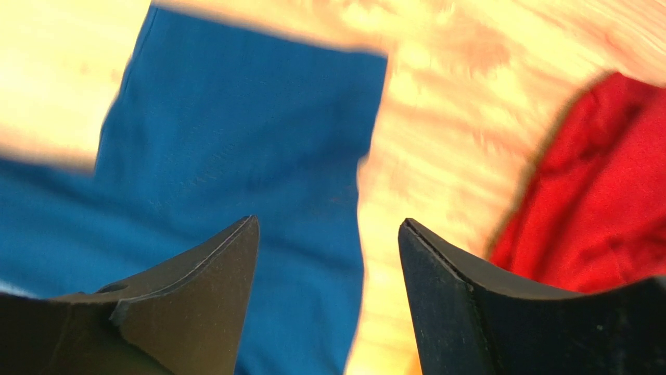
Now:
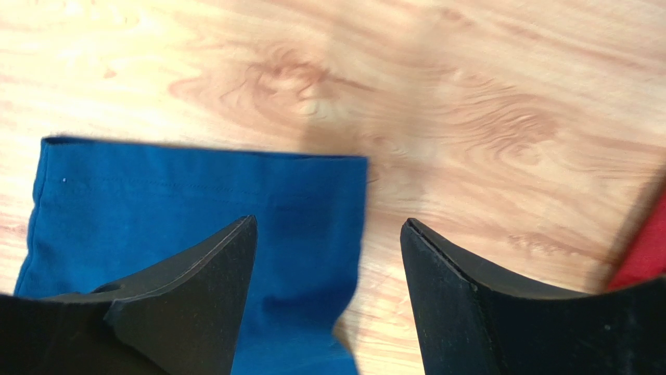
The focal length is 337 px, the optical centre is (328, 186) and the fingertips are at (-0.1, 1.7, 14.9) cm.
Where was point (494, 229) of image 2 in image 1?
[463, 127]
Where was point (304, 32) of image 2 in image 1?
out of view
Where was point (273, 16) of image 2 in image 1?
out of view
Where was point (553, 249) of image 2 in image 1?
[501, 149]
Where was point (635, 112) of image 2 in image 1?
[558, 57]
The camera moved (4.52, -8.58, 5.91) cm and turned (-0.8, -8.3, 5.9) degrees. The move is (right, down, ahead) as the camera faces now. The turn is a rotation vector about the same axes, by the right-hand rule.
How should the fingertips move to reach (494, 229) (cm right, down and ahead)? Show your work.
Match in image 1: (463, 127)
Lens distortion: small
Without the rotation = (463, 127) rotated by (0.8, 8.3, -5.9) degrees = (516, 100)
Disparity in y = 100 - 229 = -129 px
Pixels from centre = 100 - 186 = -86 px
Depth = (focal length * move down - pixels from centre * move ahead) / disparity = (337 * (-8.58) - (-86) * 5.91) / (-129) = (-2891.46 - (-508.26)) / (-129) = -2383.2 / (-129) = 18.5 cm
Right of the camera = (x - centre x) * depth / focal length = (494 - 328) * 18.5 / 337 = 9.1 cm
Down from the camera = (y - centre y) * depth / focal length = (229 - 186) * 18.5 / 337 = 2.4 cm
Offset = (right, down, depth) - fingertips = (9.1, 2.4, 18.5) - (-0.1, 1.7, 14.9) = (9.2, 0.7, 3.6) cm
Between the fingers? no
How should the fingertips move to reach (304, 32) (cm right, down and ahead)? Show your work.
Match in image 1: out of view, so can't triangulate
Estimated depth: about 15.7 cm
Right of the camera = (x - centre x) * depth / focal length = (304 - 328) * 15.7 / 337 = -1.1 cm
Down from the camera = (y - centre y) * depth / focal length = (32 - 186) * 15.7 / 337 = -7.2 cm
Offset = (right, down, depth) - fingertips = (-1.1, -7.2, 15.7) - (-0.1, 1.7, 14.9) = (-1.0, -8.9, 0.8) cm
Between the fingers? no
